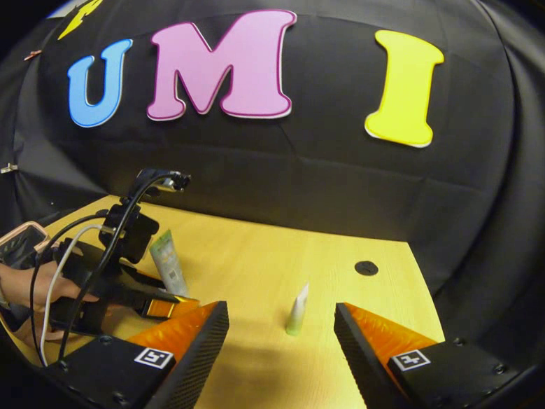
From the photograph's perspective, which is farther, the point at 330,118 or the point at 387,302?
the point at 330,118

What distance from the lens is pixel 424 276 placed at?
564 mm

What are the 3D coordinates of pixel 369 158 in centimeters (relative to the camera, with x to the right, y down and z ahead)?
(20.5, -11.2, 43.5)

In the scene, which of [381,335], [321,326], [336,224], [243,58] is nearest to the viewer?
[381,335]

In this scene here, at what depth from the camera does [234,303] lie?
0.344m

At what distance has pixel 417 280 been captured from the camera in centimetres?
38.7

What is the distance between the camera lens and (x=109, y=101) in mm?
451

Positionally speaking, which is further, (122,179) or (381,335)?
(122,179)

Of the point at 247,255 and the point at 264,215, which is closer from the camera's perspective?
the point at 247,255

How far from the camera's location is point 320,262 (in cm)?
46.1

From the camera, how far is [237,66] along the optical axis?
1.237 ft

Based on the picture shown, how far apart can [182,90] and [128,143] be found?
249 mm

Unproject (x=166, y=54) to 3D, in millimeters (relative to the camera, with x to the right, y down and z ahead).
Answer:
(-262, -412, 373)

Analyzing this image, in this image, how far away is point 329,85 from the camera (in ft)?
1.230

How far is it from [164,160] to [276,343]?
1.758 ft

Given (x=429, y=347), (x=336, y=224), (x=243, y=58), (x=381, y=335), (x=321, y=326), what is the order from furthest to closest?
(x=336, y=224)
(x=243, y=58)
(x=321, y=326)
(x=381, y=335)
(x=429, y=347)

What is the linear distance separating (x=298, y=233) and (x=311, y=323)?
0.952 feet

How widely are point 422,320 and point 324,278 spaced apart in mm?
224

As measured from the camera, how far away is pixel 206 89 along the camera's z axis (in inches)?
16.17

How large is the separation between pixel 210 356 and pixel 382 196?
0.493m

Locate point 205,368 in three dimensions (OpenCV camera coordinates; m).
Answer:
(-0.036, 0.095, 0.081)

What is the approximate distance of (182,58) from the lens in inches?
14.81

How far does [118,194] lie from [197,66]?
1.851ft
